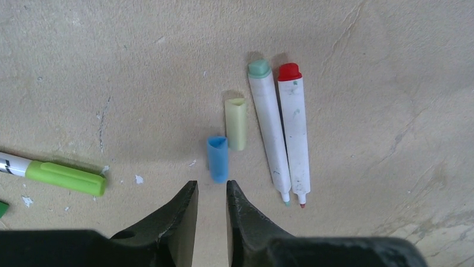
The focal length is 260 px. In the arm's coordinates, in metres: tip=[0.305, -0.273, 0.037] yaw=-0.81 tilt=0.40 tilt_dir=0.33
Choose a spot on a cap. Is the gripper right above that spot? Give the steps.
Cap: at (48, 173)
Going straight down, the gripper lands at: (210, 168)
Offset right in the image ≈ -0.093 m
Offset up in the image ≈ 0.008 m
Image right, in the arm's axes = (cos(yaw), sin(yaw)) = (cos(-0.81), sin(-0.81)) = (0.689, -0.724)
Image up, in the arm's axes = (-sin(yaw), cos(yaw)) = (0.724, 0.689)
Move = offset right · image right + offset up · image up = -0.093 · (0.689, -0.724) + 0.008 · (0.724, 0.689) = (-0.058, 0.073) m
Target = tip + move = (0.305, -0.273) + (-0.058, 0.073) = (0.247, -0.200) m
Length of the move = √((-0.058)² + 0.073²) = 0.093 m
Lined up (within 0.02 m)? 0.093 ≥ 0.02, so no
